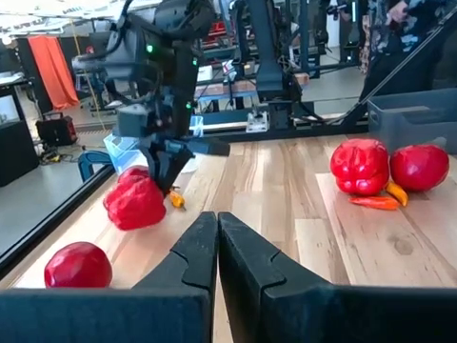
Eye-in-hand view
(1) In gripper coordinates, how is the red tomato at (77, 268) offset from the fingertips? Roughly is fine. Spell it out.
Solution: Left twelve centimetres, down fourteen centimetres, forward sixteen centimetres
